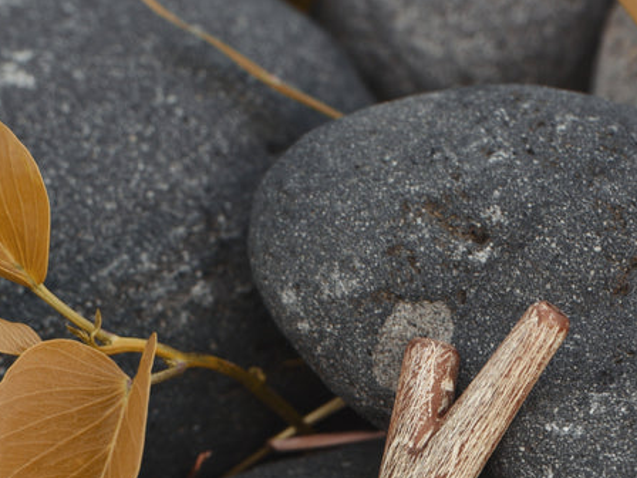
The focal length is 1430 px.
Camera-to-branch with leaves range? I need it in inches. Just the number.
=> 12.9
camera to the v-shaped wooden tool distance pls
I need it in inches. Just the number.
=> 13.4
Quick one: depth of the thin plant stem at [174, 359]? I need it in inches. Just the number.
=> 13.9
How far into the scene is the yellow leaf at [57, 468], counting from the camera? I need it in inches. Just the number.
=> 13.1
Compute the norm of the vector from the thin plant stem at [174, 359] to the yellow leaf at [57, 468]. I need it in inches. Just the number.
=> 1.6
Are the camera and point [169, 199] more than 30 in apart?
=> Nope
